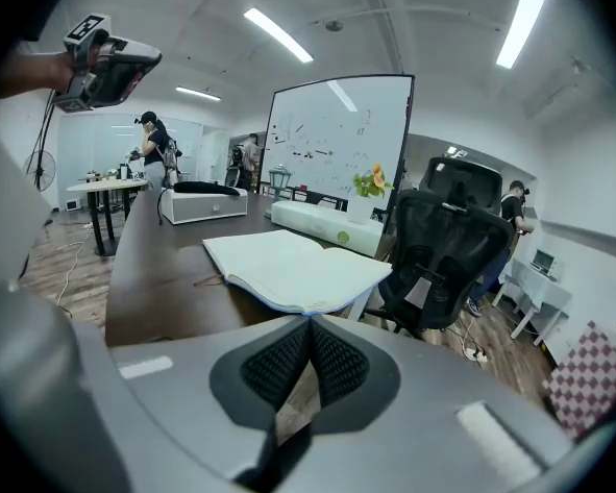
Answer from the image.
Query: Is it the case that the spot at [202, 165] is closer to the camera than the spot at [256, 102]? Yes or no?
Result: No.
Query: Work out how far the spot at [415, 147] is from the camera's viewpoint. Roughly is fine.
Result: Approx. 256 cm.
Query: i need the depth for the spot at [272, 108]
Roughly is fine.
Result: Approx. 115 cm.
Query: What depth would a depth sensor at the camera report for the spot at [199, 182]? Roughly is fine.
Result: Approx. 40 cm.
